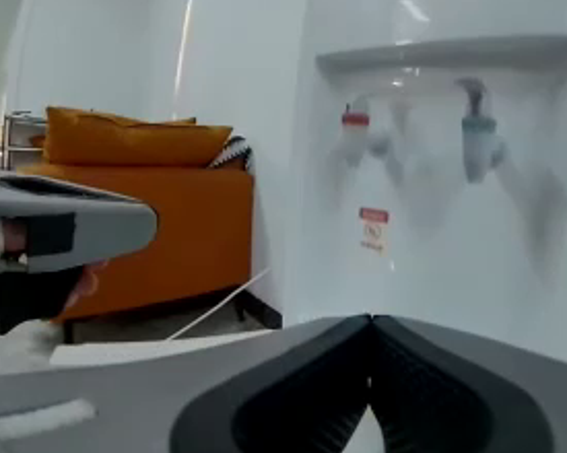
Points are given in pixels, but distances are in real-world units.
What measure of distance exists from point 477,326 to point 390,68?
267 mm

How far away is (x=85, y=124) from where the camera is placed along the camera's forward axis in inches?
32.45

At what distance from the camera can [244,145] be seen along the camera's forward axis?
44.67 inches

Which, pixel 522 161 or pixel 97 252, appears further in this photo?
pixel 522 161

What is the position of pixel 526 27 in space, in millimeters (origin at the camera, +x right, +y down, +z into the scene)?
(183, -152, 160)

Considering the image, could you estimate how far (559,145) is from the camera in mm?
178

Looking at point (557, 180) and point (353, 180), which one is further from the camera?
point (353, 180)

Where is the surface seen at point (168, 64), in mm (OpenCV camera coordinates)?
(-813, -1026, 1928)

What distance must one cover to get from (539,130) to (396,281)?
20.8cm

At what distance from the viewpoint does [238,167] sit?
1131 millimetres

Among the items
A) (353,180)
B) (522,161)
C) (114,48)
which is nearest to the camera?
(522,161)

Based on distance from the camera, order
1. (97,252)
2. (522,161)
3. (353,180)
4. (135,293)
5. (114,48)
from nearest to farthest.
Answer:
(97,252)
(522,161)
(353,180)
(135,293)
(114,48)

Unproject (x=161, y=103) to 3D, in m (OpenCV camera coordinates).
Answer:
(-0.839, -0.777, 2.005)

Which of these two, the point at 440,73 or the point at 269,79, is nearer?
the point at 440,73

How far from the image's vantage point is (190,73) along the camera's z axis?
5.220 ft

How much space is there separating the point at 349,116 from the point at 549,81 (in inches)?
7.95

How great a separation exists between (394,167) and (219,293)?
94.2cm

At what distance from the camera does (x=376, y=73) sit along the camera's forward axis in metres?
0.285

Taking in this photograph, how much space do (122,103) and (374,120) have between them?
312.0 cm

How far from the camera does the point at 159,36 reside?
6.954ft

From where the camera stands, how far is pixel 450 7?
0.200 metres

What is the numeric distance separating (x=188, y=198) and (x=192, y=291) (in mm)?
292

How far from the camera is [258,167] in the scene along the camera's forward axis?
109.5cm
